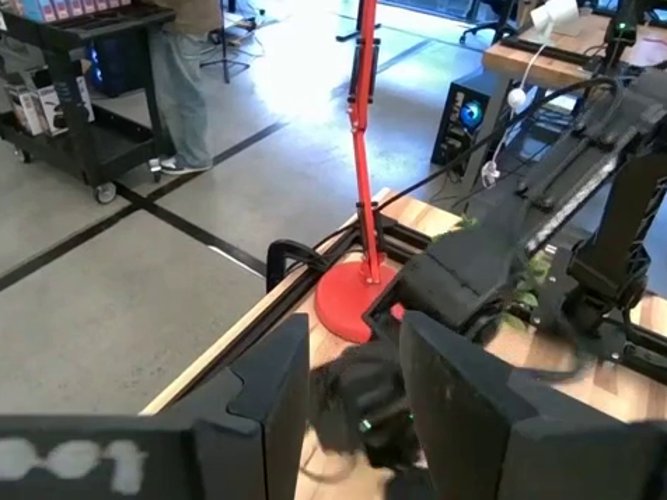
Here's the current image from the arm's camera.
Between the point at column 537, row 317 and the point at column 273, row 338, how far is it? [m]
0.669 m.
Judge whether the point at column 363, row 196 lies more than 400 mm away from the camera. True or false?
True.
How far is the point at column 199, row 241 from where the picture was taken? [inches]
82.2 in.
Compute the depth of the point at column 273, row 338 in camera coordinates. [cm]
8.9 cm.
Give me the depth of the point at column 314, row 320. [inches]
26.0 in.
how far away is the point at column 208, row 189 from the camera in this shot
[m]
2.415 m.
